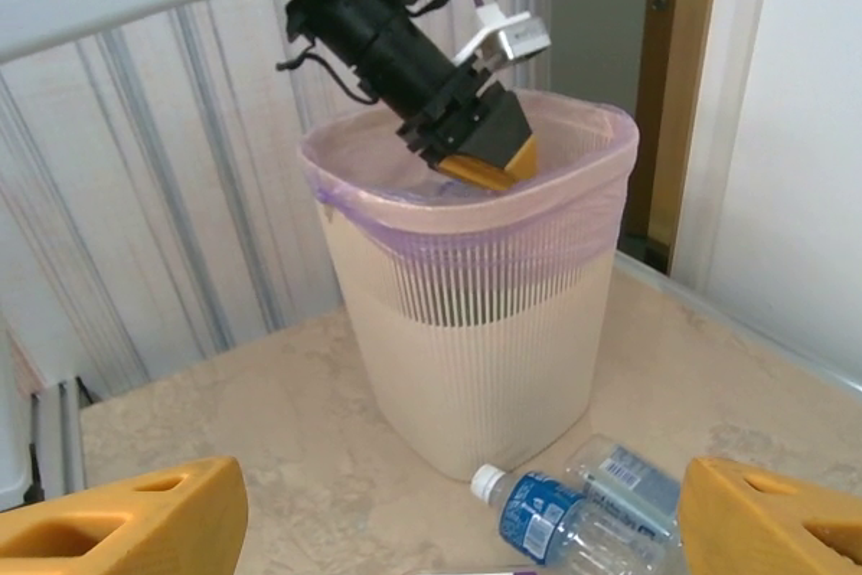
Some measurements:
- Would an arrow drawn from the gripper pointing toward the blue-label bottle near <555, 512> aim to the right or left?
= right
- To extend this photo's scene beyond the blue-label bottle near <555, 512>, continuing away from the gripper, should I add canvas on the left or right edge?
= right
